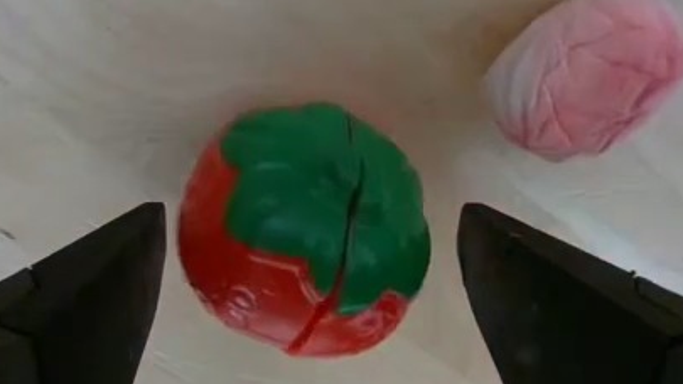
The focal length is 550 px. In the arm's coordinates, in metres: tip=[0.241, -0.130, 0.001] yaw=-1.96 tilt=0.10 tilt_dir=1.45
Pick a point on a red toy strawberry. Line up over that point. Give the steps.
Red toy strawberry: at (304, 236)
Spot straight below the gripper: (316, 228)
Offset right in the image ≈ -0.002 m
Offset up in the image ≈ 0.016 m
Image right, in the arm's axes = (cos(yaw), sin(yaw)) = (cos(-1.96), sin(-1.96)) = (-0.379, -0.925)
Image up, in the arm's axes = (-sin(yaw), cos(yaw)) = (0.925, -0.379)
Move = offset right × image right + offset up × image up = -0.002 × (-0.379, -0.925) + 0.016 × (0.925, -0.379) = (0.016, -0.004) m
New position = tip + move = (0.241, -0.130) + (0.016, -0.004) = (0.257, -0.134) m
Distance to move = √(0.016² + (-0.004)²) = 0.016 m
Lined up to begin with (within 0.02 m)? 0.016 < 0.02, so yes
